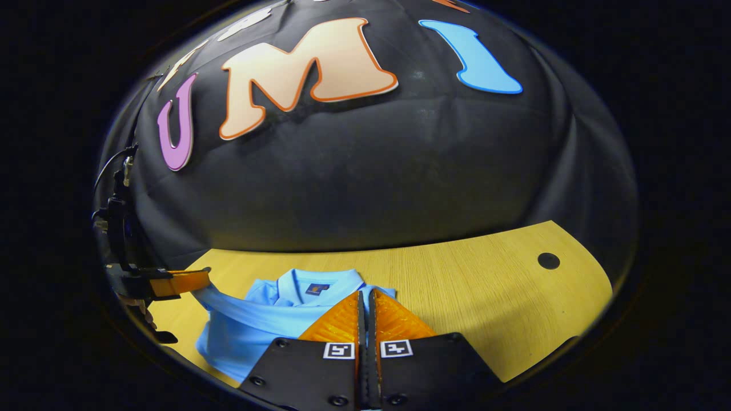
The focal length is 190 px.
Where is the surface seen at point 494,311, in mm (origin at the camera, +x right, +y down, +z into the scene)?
(175, 158, 163)

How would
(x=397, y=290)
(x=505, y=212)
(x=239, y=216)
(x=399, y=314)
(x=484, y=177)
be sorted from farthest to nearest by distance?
(x=239, y=216), (x=505, y=212), (x=484, y=177), (x=397, y=290), (x=399, y=314)

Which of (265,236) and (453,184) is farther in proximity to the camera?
(265,236)

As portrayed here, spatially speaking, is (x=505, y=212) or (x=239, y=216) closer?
(x=505, y=212)

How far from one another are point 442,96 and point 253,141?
0.352 metres

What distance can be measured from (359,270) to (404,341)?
273 mm

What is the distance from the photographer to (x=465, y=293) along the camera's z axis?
0.214 metres

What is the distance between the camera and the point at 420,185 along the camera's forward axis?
0.305 meters

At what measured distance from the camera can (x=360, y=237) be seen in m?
0.368

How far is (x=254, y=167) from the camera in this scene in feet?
0.986

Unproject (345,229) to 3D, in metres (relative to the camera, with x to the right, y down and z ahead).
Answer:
(-0.042, 0.045, 0.361)

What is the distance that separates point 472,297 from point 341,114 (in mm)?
378

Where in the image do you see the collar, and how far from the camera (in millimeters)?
(311, 282), 316 millimeters

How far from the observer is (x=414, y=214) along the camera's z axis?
33.4 cm

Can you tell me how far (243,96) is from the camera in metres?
0.222

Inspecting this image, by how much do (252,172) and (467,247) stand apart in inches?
18.18

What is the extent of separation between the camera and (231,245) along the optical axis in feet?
1.362

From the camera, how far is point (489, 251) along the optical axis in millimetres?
287
